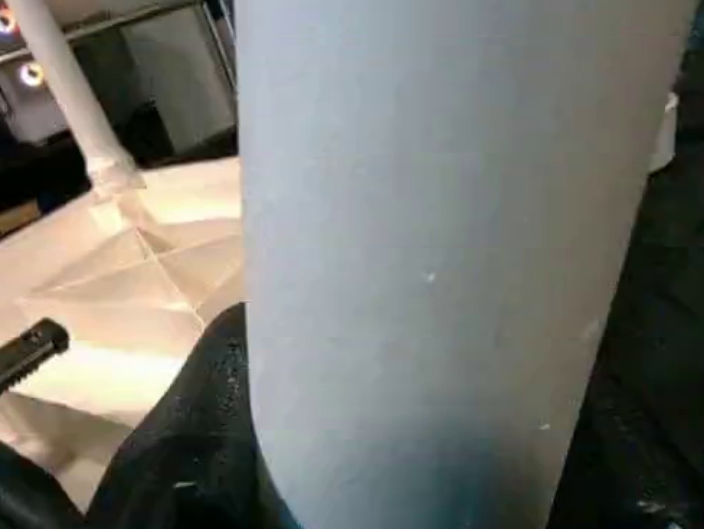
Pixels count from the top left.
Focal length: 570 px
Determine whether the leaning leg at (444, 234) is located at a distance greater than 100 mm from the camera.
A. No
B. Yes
A
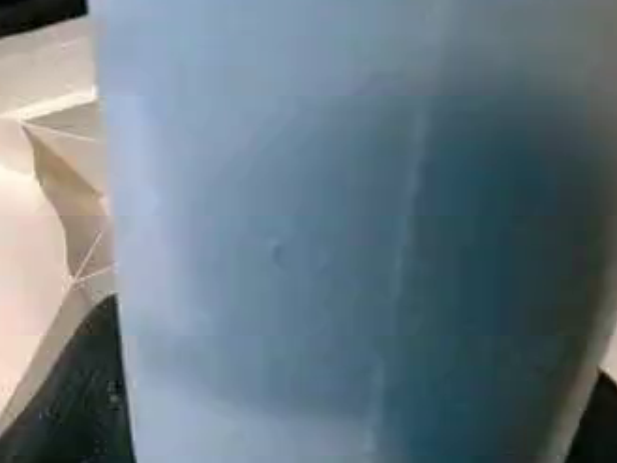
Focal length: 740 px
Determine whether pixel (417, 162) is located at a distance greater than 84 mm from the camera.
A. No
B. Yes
A
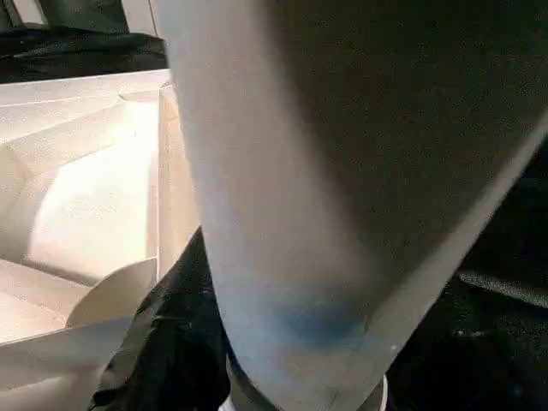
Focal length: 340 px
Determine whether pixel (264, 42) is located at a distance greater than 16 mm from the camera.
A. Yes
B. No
A
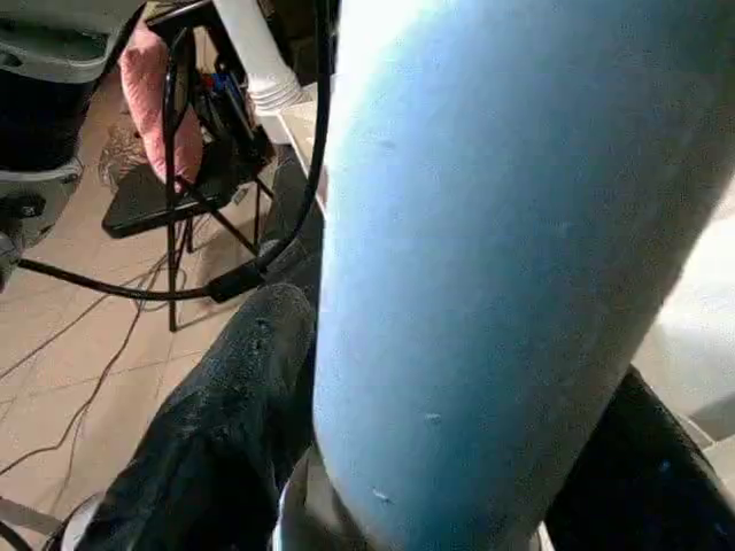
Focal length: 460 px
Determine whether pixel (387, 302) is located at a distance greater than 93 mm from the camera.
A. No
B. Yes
A
